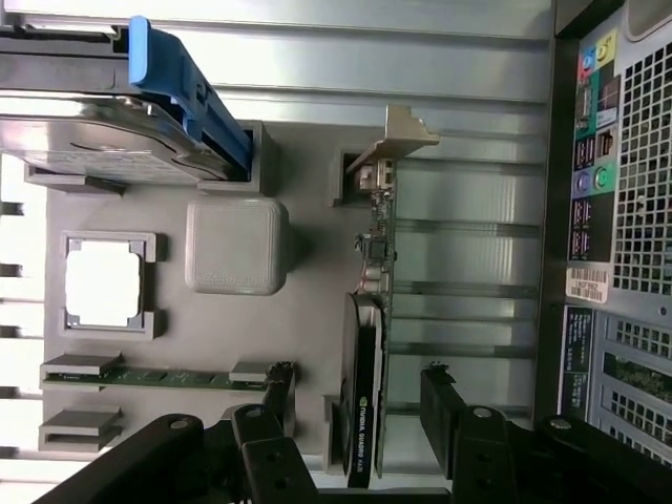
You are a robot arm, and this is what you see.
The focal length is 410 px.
1. Is the gap between the camera and the grey fixture tray at x=314, y=263 smaller than 0.1 meters?
no
2. Is the gap between the camera and the spot at x=264, y=70 smaller than 0.2 meters?
no
3. Is the gap between the camera and the spot at x=78, y=231 smaller than 0.1 meters?
no
4. Is the gap between the camera and the spot at x=375, y=263 smaller than 0.3 meters?
yes
